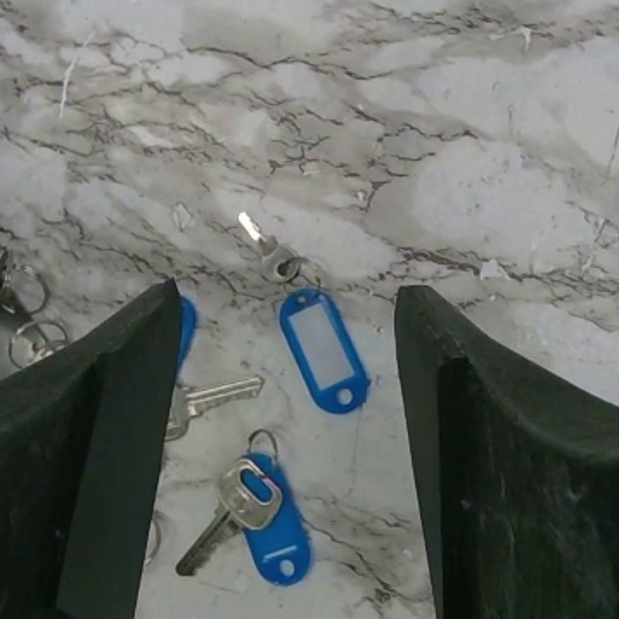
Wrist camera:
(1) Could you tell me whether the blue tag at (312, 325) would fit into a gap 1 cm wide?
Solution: No
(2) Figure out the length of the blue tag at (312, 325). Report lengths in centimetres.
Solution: 4.9 cm
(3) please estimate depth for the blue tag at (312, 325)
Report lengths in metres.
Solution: 0.258 m
